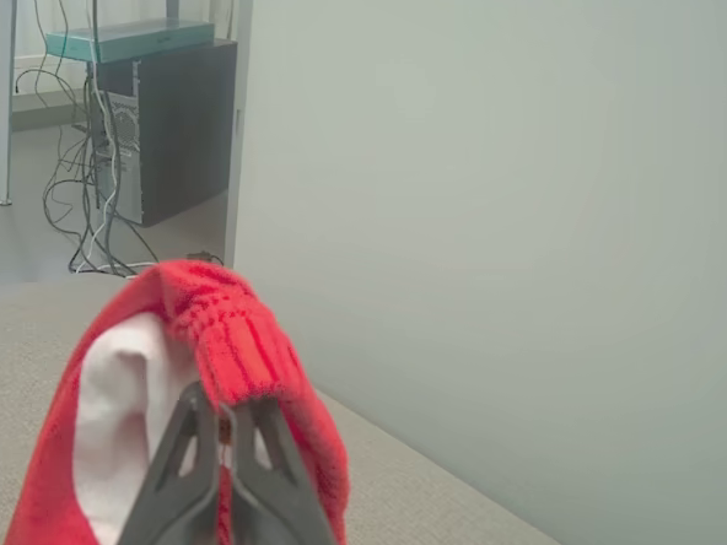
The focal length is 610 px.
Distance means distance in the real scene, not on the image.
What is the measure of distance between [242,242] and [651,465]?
54.4cm

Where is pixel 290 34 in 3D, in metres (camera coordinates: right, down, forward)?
(-0.085, -0.277, 0.715)

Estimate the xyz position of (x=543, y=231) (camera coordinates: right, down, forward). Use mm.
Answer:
(168, -39, 643)

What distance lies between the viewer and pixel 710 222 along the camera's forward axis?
0.572 metres

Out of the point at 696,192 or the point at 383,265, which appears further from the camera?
the point at 383,265

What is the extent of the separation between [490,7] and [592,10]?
0.086 m

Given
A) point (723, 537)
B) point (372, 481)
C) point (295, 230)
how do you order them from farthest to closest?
point (295, 230) → point (723, 537) → point (372, 481)

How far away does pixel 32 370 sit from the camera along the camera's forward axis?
0.511 m

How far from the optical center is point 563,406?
686mm

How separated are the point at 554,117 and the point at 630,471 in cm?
35.6

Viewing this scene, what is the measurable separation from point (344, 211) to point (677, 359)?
36.5 cm

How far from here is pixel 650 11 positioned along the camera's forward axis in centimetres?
54.5

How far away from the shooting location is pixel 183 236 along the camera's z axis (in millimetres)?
1913

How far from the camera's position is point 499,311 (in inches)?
27.35

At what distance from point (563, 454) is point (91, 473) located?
2.148ft

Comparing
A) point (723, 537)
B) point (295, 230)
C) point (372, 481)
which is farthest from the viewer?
point (295, 230)

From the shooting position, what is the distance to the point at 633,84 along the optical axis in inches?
22.37

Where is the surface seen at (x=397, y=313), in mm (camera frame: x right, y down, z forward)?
(39, 51, 764)

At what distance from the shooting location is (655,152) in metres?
0.576

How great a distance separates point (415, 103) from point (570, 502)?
45.8cm

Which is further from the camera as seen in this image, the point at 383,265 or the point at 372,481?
the point at 383,265

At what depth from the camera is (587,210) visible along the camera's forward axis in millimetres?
618
